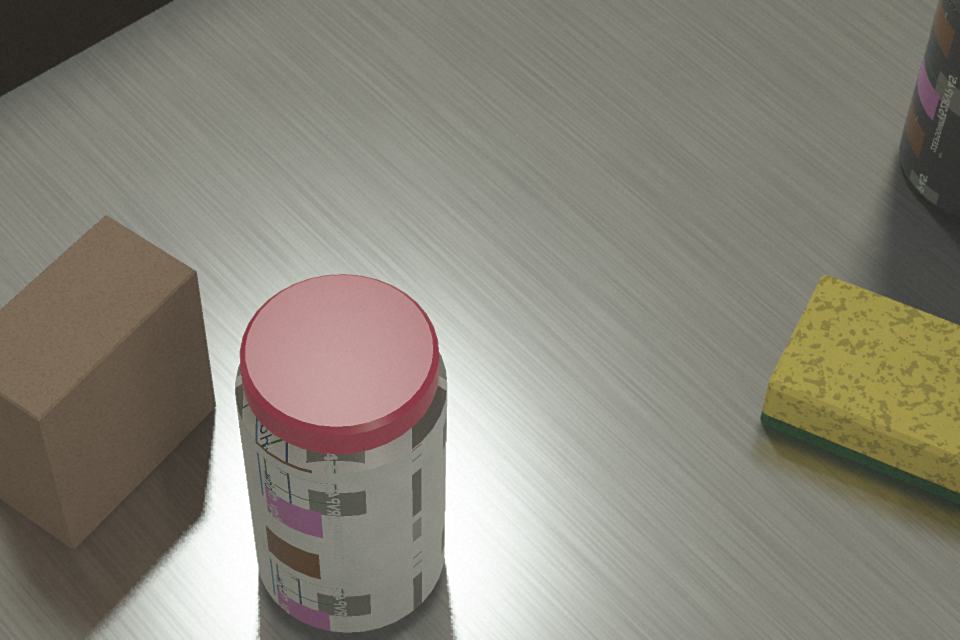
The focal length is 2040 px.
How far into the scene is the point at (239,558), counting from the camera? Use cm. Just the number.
77.4

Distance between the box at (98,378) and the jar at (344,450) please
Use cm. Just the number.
11.5

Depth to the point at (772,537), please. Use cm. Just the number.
78.4

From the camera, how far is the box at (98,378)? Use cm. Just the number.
72.4

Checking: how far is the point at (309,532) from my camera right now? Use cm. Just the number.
69.6

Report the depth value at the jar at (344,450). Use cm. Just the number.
65.7

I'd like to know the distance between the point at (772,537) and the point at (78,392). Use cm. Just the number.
26.9

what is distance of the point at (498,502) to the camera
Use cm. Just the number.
79.1

